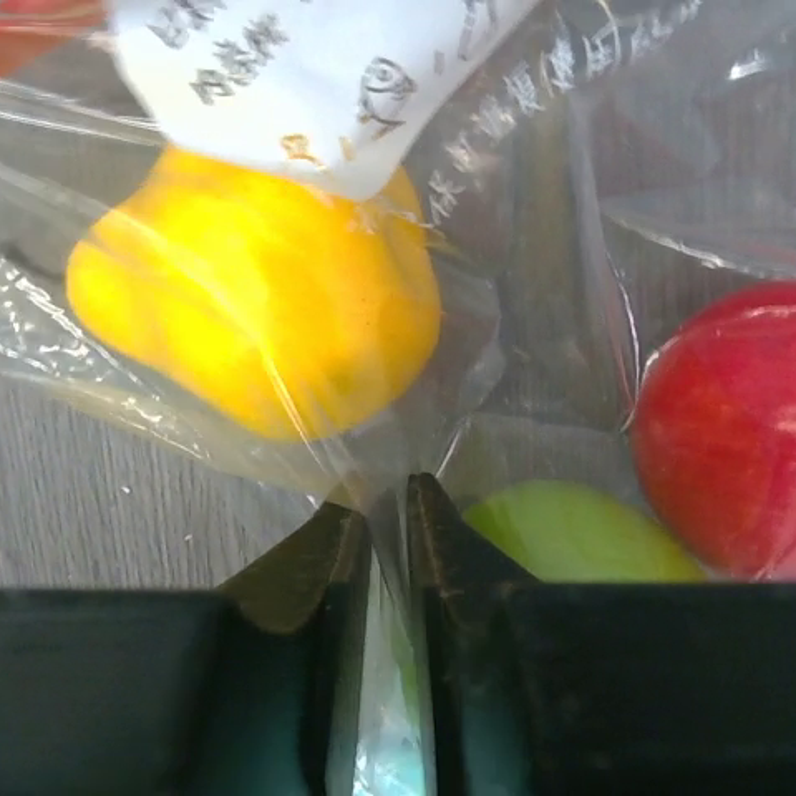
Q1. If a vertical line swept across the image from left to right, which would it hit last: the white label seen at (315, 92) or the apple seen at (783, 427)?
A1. the apple

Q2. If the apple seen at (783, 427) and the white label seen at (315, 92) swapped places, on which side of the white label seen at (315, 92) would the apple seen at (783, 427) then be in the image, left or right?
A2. left

